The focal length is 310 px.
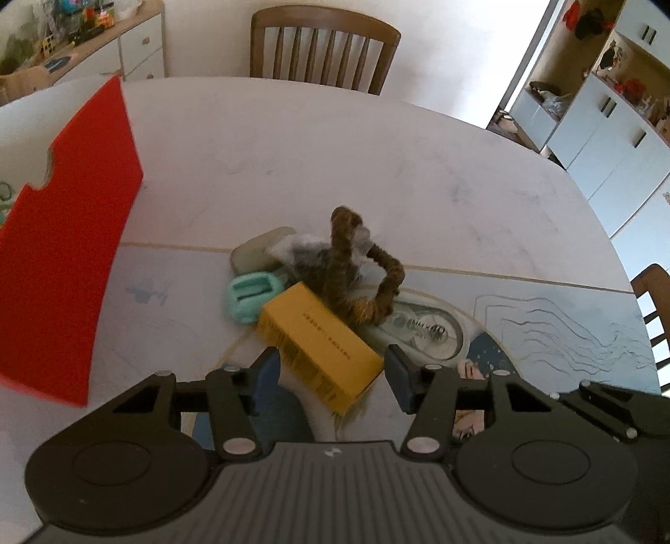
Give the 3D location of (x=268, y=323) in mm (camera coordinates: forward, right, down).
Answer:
(165, -34, 24)

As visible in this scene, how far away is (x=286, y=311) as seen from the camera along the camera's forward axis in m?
0.162

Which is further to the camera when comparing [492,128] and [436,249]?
[492,128]

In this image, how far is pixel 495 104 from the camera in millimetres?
1018

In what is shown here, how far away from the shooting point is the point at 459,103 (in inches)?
40.54

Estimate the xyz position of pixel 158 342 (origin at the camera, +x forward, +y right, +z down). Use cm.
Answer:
(17.5, -11.0, 4.1)

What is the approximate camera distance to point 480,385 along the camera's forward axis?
3.51 inches

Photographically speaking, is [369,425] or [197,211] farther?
[197,211]

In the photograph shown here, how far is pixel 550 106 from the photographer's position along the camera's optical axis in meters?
1.819

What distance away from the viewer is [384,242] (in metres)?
0.251

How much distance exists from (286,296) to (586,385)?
19.6 centimetres

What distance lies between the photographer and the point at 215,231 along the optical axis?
226mm

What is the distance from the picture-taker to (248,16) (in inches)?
28.11

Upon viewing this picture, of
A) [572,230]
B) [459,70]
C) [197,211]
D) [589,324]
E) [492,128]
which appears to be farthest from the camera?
[492,128]

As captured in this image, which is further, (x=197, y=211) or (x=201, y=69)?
(x=201, y=69)

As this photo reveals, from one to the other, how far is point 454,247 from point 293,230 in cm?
14.2

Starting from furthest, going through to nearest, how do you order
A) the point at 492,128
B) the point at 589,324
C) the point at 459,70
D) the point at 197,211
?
the point at 492,128, the point at 459,70, the point at 589,324, the point at 197,211

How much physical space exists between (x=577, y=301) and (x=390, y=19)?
3.290 feet

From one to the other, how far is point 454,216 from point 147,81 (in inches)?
18.28

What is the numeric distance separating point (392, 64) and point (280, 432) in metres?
1.148

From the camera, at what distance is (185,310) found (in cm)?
19.0

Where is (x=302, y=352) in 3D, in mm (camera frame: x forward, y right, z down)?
(152, -15, 37)

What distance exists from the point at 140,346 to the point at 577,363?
365 millimetres
